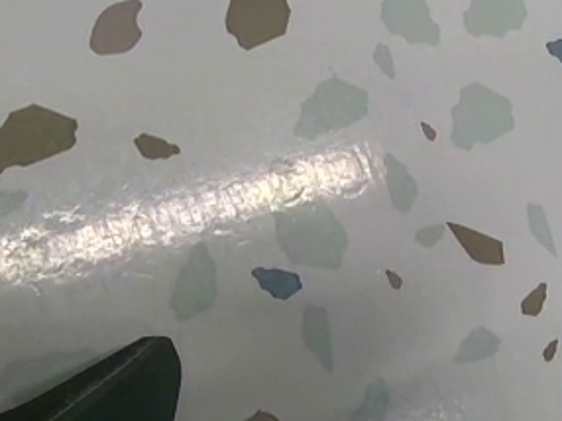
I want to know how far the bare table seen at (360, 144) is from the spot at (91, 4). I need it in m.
0.064
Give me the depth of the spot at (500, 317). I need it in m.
0.187
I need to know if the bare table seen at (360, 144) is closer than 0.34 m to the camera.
yes
